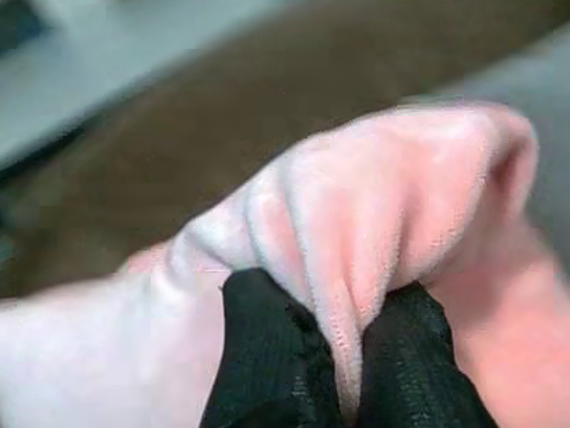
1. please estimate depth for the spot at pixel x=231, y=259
Roughly 107 millimeters.
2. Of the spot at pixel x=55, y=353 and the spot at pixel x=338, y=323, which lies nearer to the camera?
That would be the spot at pixel x=338, y=323.
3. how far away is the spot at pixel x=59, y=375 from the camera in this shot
Maybe 159 millimeters.
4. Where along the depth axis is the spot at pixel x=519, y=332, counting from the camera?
About 121 millimeters.
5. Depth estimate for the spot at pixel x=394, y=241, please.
The depth is 79 millimeters.
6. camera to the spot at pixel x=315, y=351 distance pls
Maybe 69 millimeters.
